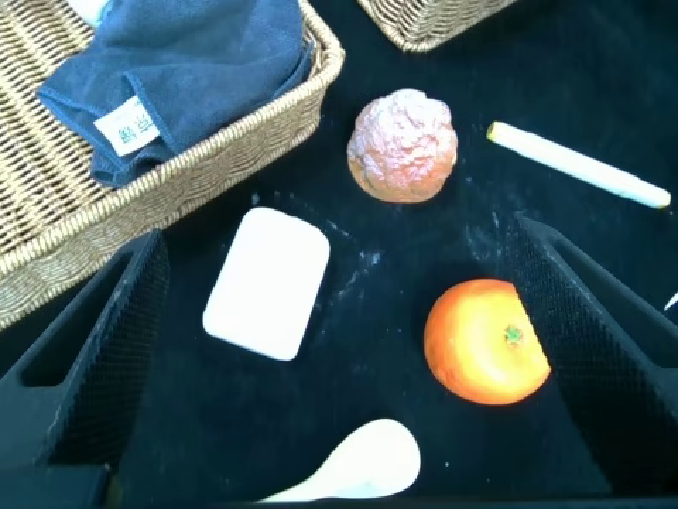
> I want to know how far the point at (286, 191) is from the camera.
12.4 in.
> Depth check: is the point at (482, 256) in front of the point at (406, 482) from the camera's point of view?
No.
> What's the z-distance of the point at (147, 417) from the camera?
9.9 in.
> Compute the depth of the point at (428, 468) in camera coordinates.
11.1 in.
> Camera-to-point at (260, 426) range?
10.4 in.
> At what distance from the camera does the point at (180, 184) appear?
9.9 in.
